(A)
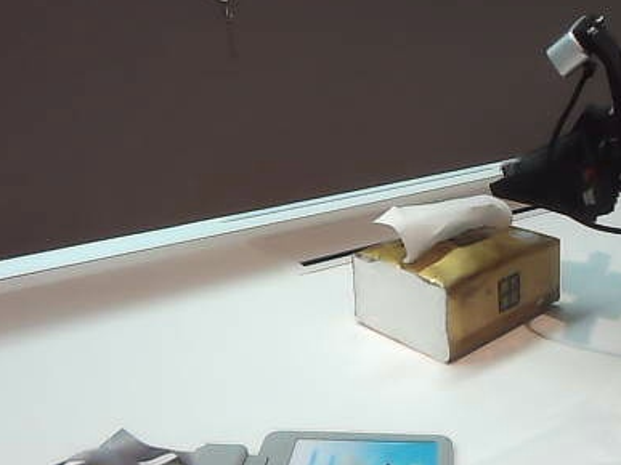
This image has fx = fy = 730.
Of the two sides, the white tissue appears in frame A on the right.
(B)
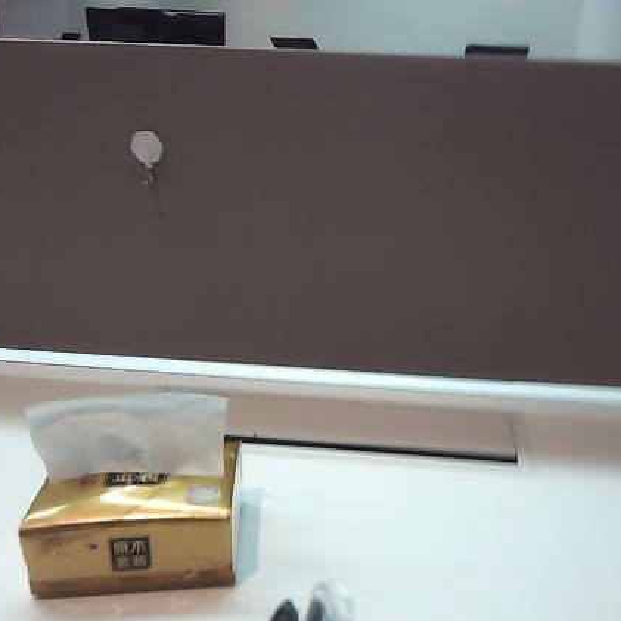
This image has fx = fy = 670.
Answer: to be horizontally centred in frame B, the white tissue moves right.
